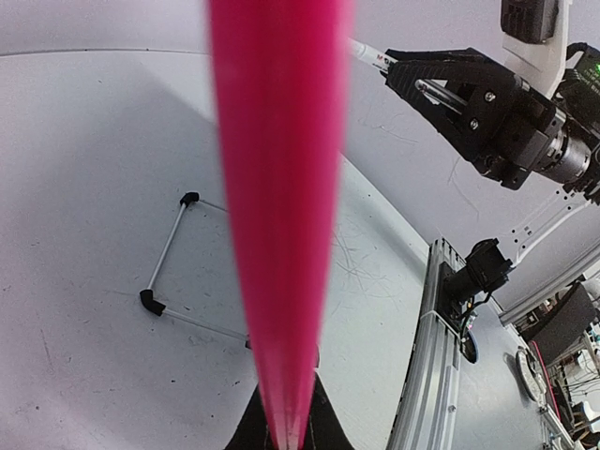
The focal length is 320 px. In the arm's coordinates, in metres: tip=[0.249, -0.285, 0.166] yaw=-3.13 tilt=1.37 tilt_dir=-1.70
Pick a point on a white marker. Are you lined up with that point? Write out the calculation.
White marker: pixel (363, 52)
Where the gripper would land, going straight down: (162, 438)
Gap right in the image ≈ -0.008 m, ignoring height (the point only appears right of the landing spot because of the viewpoint)
Gap up in the image ≈ 0.139 m
Image right, in the arm's axes = (cos(yaw), sin(yaw)) = (cos(-3.13), sin(-3.13)) = (-1.000, -0.012)
Image up, in the arm's axes = (-sin(yaw), cos(yaw)) = (0.012, -1.000)
Move = gap right × image right + gap up × image up = -0.008 × (-1.000, -0.012) + 0.139 × (0.012, -1.000) = (0.010, -0.139) m
Target = tip + move = (0.249, -0.285) + (0.010, -0.139) = (0.259, -0.424) m
Distance to move = √(0.010² + (-0.139)²) = 0.139 m
Lined up (within 0.02 m)? 0.139 ≥ 0.02, so no
